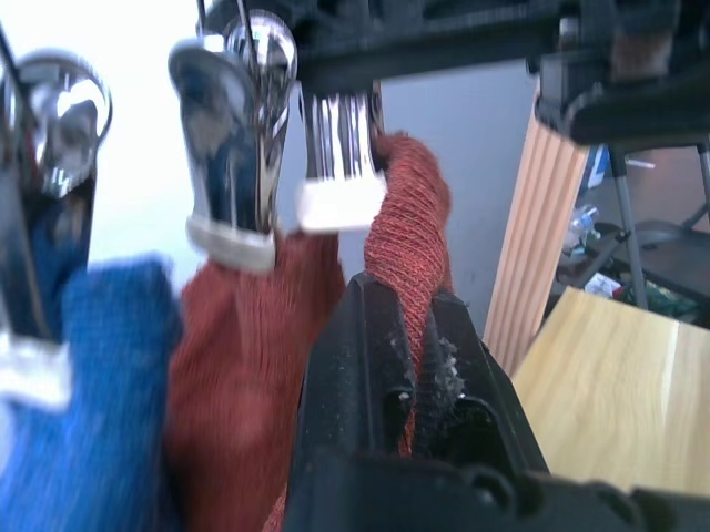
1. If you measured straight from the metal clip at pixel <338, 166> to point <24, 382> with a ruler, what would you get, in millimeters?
80 mm
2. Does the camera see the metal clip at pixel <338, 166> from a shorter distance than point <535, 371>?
yes
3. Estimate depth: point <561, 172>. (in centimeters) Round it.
34 cm
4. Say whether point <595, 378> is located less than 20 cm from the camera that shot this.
no
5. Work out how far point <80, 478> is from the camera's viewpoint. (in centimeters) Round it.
8 cm
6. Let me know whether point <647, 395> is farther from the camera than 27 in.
no
